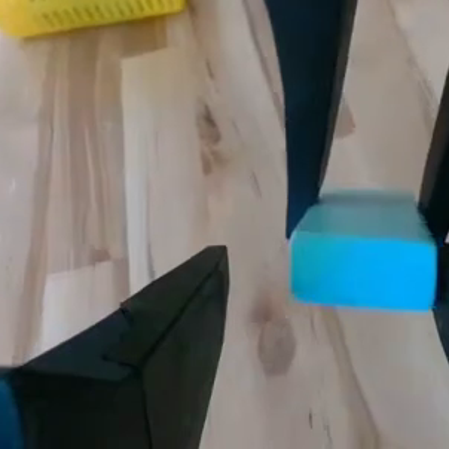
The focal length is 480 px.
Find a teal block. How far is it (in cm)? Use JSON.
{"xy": [363, 241], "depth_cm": 9.5}
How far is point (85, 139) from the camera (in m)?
0.29
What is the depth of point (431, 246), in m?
0.10
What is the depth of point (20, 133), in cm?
29.7
